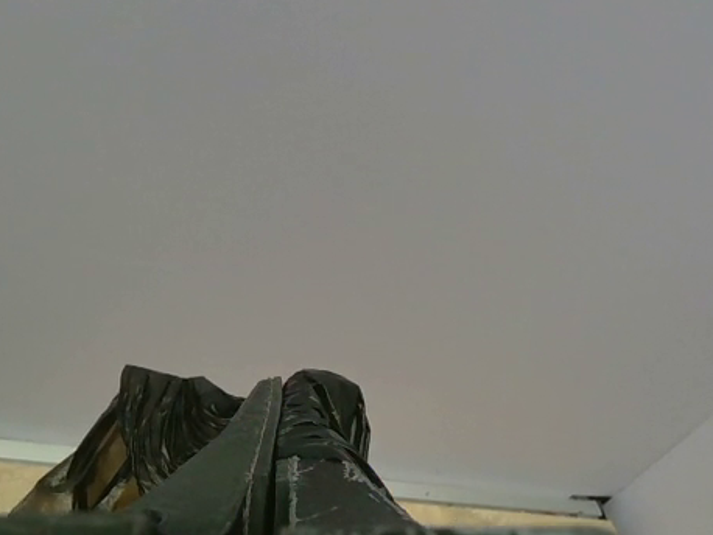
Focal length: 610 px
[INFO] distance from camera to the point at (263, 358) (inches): 22.6
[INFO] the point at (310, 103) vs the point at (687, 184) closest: point at (310, 103)
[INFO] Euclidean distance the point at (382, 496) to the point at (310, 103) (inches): 15.0
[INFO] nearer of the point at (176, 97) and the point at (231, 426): point at (231, 426)
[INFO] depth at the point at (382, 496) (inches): 3.0
